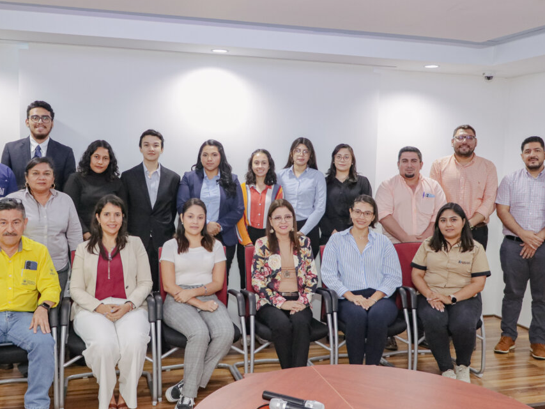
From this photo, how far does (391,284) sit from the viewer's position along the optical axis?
4.14m

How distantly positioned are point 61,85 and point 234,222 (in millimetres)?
1983

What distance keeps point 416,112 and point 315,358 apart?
9.52ft

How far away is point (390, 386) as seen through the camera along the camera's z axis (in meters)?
2.46

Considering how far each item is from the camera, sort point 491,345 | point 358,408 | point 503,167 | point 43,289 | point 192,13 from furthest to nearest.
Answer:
point 503,167 > point 491,345 > point 192,13 > point 43,289 > point 358,408

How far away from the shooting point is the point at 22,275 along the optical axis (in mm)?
3404

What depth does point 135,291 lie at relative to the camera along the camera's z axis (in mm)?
3712

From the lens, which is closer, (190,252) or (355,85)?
(190,252)

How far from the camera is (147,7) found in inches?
156

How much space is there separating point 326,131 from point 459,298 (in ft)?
7.19

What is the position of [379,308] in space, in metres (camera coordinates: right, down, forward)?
(0.78, 0.77, 3.96)

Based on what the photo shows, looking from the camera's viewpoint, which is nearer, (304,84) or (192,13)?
(192,13)

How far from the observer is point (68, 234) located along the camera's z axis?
400 centimetres

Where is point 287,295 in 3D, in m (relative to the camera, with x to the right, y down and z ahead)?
(0.11, 0.68, 4.02)

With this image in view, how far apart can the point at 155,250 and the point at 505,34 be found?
3467 mm

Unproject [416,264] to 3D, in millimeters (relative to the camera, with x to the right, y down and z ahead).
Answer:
(1142, 481, 4302)

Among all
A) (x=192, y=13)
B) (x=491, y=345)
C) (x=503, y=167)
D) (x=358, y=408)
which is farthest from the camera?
(x=503, y=167)

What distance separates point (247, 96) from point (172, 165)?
1001 millimetres

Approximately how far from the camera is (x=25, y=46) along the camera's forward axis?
4.69 metres

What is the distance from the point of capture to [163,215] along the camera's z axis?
454 cm

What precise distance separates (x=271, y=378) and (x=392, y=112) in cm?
398

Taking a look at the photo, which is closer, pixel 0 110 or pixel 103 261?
pixel 103 261

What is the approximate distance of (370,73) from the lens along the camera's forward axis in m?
5.60
